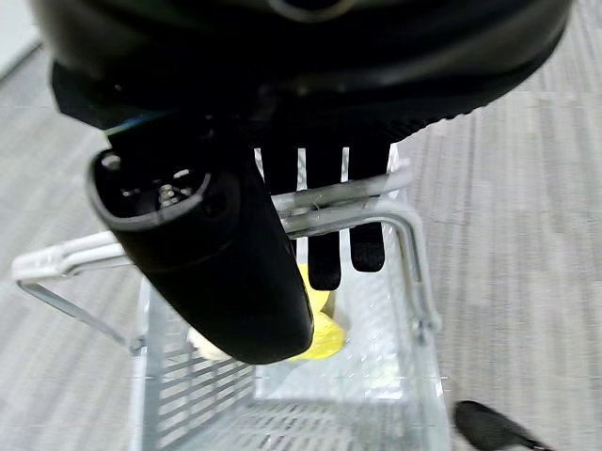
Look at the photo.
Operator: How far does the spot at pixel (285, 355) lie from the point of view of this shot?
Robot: 9.3 cm
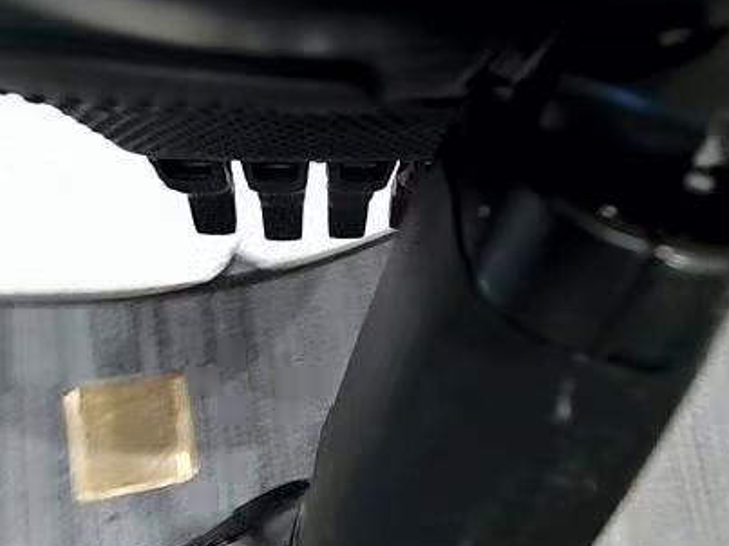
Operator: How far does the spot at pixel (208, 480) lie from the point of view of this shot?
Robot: 59.9 cm
